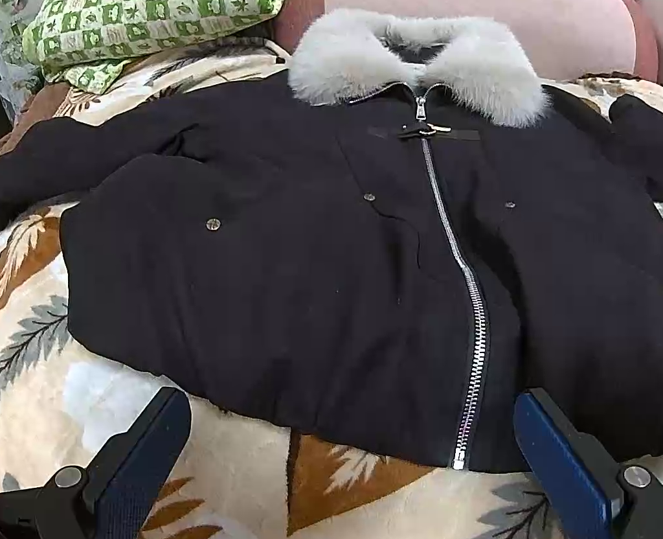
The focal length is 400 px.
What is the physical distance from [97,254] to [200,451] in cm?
13.5

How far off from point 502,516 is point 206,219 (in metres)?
0.268

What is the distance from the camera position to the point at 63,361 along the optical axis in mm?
251

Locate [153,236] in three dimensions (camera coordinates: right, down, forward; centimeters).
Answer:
(-11.5, -2.1, 23.9)

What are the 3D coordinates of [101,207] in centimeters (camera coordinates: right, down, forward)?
(-15.2, -4.1, 23.0)

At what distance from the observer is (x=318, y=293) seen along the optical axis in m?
0.216

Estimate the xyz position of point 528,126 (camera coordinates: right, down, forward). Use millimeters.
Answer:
(240, -179, 427)

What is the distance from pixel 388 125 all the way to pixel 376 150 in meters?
0.062

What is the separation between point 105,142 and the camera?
375 millimetres

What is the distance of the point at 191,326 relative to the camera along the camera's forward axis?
0.207 meters

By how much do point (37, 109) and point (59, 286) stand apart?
1.653ft

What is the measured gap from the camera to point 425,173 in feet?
1.243

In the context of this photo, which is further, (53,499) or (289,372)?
(289,372)

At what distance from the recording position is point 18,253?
309 mm

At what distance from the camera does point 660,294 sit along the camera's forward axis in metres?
0.222

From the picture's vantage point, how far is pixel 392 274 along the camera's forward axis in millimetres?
224

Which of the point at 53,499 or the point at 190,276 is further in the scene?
the point at 190,276

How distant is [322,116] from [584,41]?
1.853 feet

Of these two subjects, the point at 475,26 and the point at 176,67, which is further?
the point at 176,67

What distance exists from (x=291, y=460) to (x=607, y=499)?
0.614ft

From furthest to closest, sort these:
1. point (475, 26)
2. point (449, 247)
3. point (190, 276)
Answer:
1. point (475, 26)
2. point (449, 247)
3. point (190, 276)

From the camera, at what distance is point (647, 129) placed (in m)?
0.351

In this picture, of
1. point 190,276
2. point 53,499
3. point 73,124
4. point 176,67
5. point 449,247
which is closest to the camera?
point 53,499
